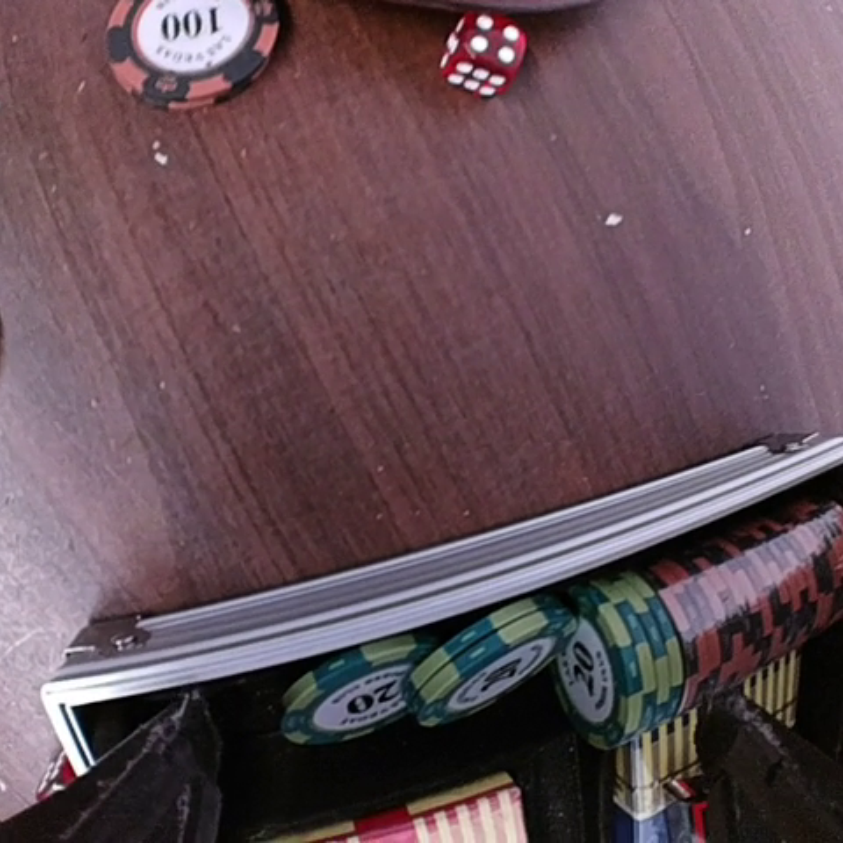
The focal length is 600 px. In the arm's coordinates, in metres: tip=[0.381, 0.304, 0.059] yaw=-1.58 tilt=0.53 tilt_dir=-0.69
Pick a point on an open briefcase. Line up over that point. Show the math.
Open briefcase: pixel (461, 566)
Where the gripper would land: (435, 702)
Gap right in the picture ≈ 0.010 m
Gap up in the picture ≈ 0.024 m
Picture right, in the arm's axes = (cos(yaw), sin(yaw)) = (cos(-1.58), sin(-1.58)) = (-0.009, -1.000)
Picture up, in the arm's axes = (-sin(yaw), cos(yaw)) = (1.000, -0.009)
Move = gap right × picture right + gap up × picture up = 0.010 × (-0.009, -1.000) + 0.024 × (1.000, -0.009) = (0.024, -0.010) m
Goal = tip + move = (0.381, 0.304) + (0.024, -0.010) = (0.405, 0.294) m
Length of the move = √(0.024² + (-0.010)²) = 0.026 m
Lined up already (within 0.02 m)? 0.026 ≥ 0.02, so no
